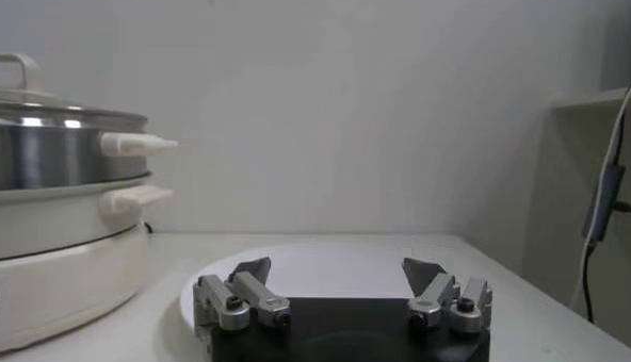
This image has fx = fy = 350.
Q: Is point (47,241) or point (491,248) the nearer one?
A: It looks like point (47,241) is nearer.
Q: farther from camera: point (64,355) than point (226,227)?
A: no
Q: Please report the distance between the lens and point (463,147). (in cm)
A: Roughly 74.1 cm from the viewpoint.
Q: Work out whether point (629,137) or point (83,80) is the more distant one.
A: Point (83,80) is deeper.
